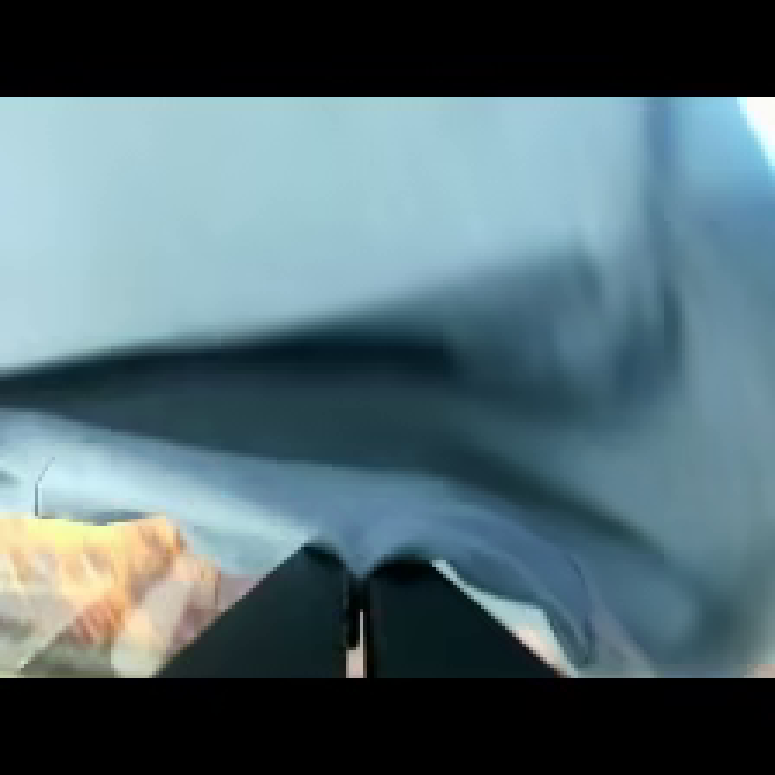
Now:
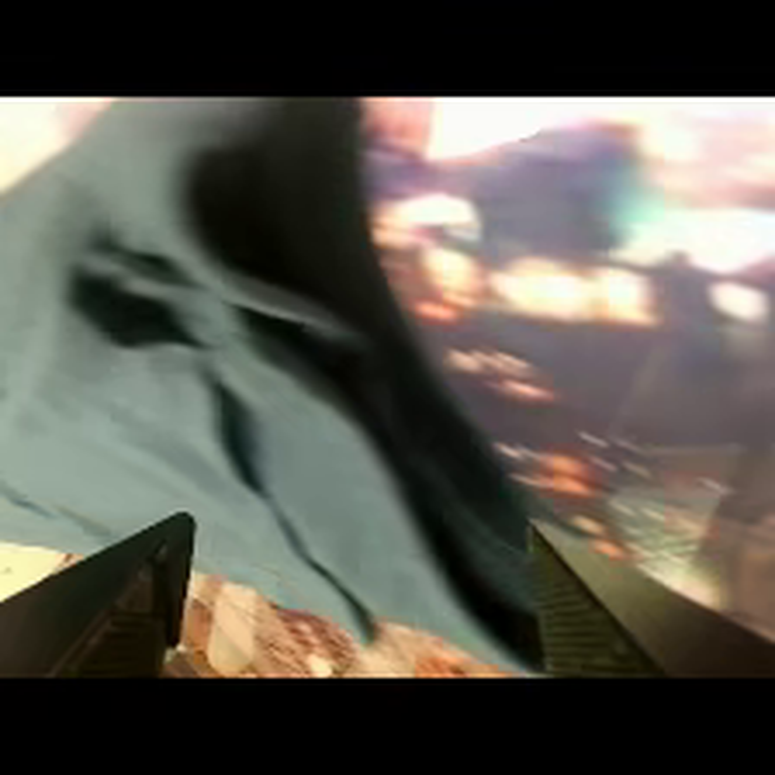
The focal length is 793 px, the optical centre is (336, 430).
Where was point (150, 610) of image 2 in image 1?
on the gripper
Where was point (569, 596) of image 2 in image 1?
on the gripper
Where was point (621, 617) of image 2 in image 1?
on the gripper
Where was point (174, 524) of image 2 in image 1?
on the gripper
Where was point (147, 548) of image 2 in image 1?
on the gripper
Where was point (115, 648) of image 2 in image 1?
on the gripper
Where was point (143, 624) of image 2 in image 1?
on the gripper
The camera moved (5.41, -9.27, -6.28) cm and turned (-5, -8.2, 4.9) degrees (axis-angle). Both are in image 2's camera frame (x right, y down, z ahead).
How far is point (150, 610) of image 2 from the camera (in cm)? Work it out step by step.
In image 1: it moves with the camera, so can't triangulate
Estimated depth ≈ 14.6 cm
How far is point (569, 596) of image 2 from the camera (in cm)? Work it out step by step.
In image 1: it moves with the camera, so can't triangulate
Estimated depth ≈ 13.6 cm
